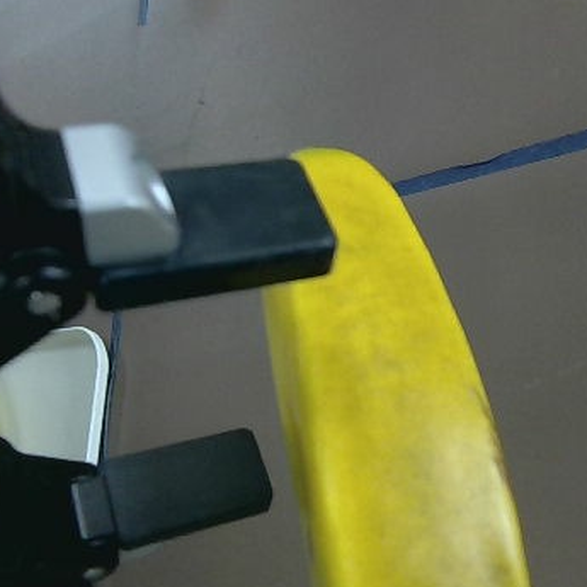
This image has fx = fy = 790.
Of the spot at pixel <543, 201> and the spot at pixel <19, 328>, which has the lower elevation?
spot at pixel <543, 201>

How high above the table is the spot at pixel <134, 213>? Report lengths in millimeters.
288

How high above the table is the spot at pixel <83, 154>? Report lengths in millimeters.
293

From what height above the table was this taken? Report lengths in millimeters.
359

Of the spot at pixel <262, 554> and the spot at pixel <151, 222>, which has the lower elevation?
spot at pixel <262, 554>

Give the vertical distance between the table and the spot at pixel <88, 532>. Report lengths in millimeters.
231

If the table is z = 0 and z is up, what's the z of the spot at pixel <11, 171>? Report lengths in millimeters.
306

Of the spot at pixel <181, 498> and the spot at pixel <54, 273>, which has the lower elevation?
spot at pixel <181, 498>

